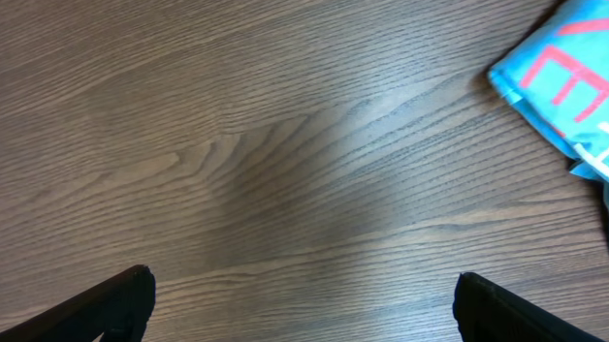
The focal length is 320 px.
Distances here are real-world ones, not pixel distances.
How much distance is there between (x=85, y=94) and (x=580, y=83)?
431mm

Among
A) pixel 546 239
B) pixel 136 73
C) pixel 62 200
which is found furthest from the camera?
pixel 62 200

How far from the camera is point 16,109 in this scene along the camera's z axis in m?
0.320

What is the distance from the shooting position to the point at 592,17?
231mm

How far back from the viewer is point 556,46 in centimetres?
23.7

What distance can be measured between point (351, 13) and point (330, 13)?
1.8 cm

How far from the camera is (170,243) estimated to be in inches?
12.38

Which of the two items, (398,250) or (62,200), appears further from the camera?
(62,200)

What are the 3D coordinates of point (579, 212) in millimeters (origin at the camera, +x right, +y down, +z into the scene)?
(235, 36, 265)

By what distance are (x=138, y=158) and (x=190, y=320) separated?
17.2cm

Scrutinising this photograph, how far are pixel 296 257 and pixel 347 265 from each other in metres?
0.049

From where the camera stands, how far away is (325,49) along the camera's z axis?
0.907 feet

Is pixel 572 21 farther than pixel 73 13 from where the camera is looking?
No

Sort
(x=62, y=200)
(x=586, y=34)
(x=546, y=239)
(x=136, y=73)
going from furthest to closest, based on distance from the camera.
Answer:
(x=62, y=200)
(x=136, y=73)
(x=546, y=239)
(x=586, y=34)

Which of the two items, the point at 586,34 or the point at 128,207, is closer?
the point at 586,34

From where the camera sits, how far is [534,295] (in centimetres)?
27.6

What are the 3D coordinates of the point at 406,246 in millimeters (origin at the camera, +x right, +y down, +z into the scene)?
(93, 69, 286)

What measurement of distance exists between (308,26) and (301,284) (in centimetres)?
23.7

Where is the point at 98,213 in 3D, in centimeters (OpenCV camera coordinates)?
(-21.1, 4.4, 32.1)

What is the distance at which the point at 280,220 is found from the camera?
0.298 meters

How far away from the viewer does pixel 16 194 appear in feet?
1.084

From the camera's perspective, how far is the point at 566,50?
23.5 centimetres

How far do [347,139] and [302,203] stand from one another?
0.239ft
